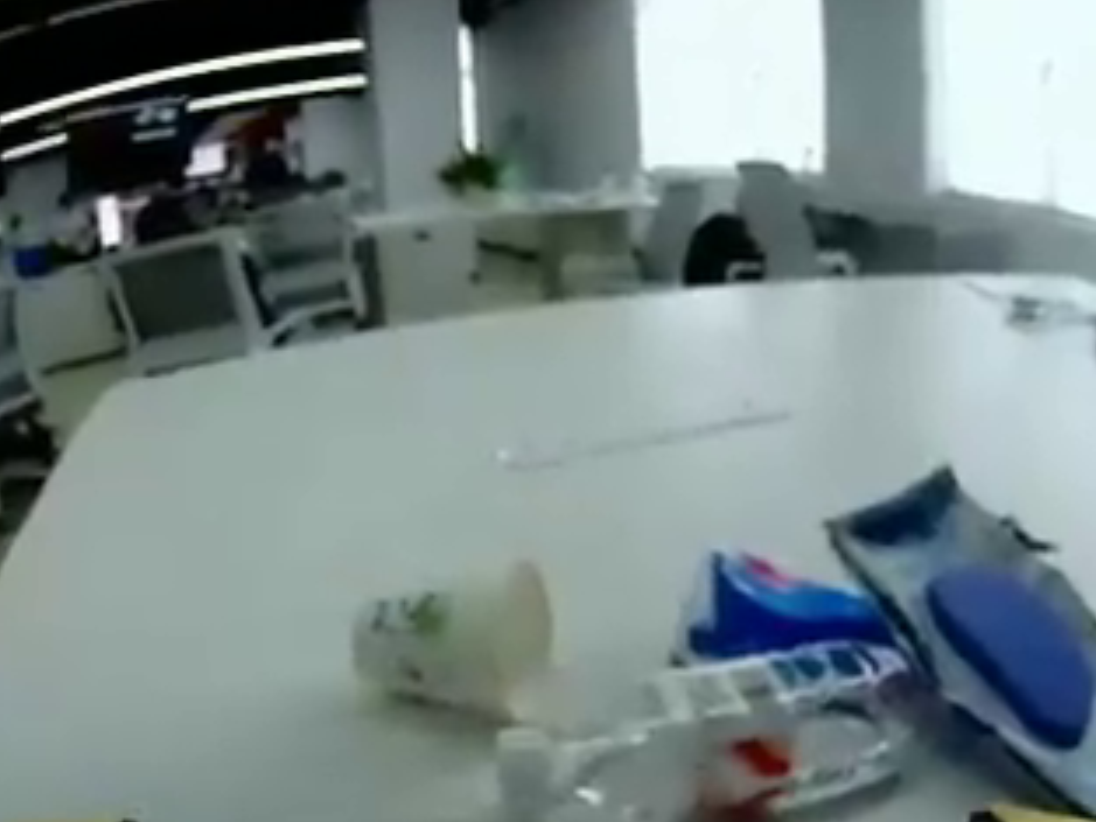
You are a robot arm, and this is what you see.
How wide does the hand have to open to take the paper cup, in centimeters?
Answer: 5.9 cm
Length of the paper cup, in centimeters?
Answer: 9.4 cm
